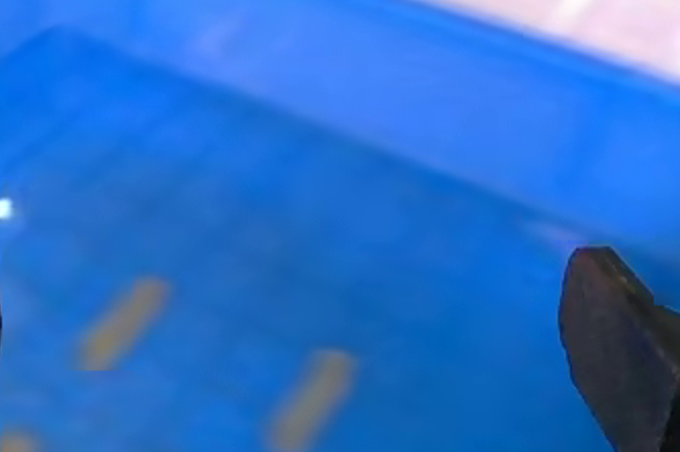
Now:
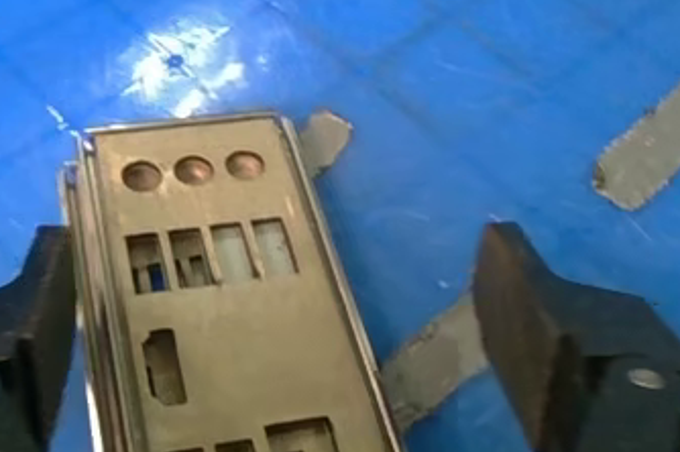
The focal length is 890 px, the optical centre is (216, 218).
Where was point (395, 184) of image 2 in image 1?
out of view
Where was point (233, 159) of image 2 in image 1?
out of view
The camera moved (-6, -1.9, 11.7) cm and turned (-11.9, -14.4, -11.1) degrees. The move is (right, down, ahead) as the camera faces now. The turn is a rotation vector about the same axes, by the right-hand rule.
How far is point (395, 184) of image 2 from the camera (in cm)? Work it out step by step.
In image 1: out of view, so can't triangulate
Depth ≈ 19.8 cm
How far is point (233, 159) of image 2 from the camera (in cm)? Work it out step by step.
In image 1: out of view, so can't triangulate
Depth ≈ 19.2 cm
